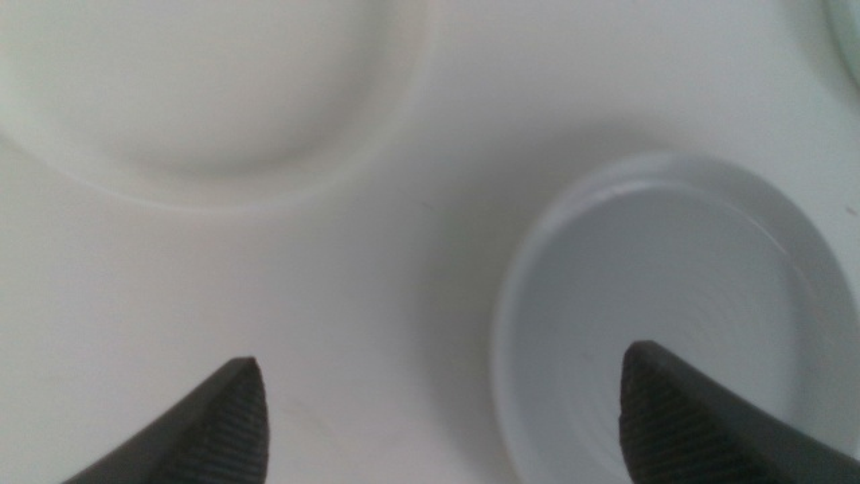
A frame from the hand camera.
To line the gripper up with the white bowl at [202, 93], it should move 0.093 metres left and 0.036 metres up.
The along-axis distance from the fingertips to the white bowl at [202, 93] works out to 0.146 metres.
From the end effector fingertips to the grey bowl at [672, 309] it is 0.191 metres.
